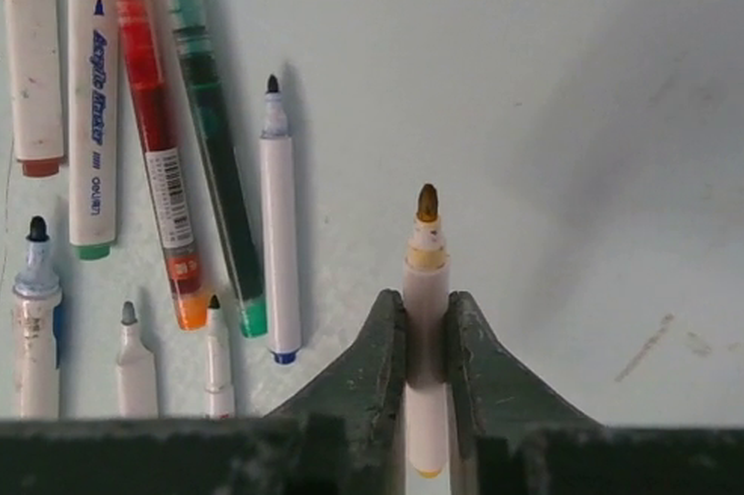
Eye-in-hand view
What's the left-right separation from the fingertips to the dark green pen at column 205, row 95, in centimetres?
6.1 cm left.

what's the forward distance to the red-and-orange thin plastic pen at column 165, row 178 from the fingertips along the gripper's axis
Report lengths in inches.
2.0 in.

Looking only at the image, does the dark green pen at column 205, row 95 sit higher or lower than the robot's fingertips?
Higher.

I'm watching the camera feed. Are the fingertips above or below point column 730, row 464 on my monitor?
Above.

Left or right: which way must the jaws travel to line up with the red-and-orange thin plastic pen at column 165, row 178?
Left.

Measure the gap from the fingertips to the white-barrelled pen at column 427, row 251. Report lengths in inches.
1.1 in.

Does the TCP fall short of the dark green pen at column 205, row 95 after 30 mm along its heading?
Yes.

